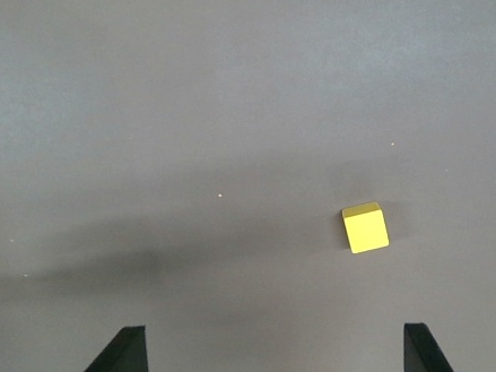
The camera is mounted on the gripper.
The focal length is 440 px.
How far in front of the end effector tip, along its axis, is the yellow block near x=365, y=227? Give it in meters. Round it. 0.39 m in the pointing direction.
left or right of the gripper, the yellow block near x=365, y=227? Right!
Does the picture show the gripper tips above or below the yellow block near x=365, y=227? In the picture, the gripper tips are below the yellow block near x=365, y=227.
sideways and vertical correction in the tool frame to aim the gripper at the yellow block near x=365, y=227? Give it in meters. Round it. It's 0.09 m right and 0.05 m down.
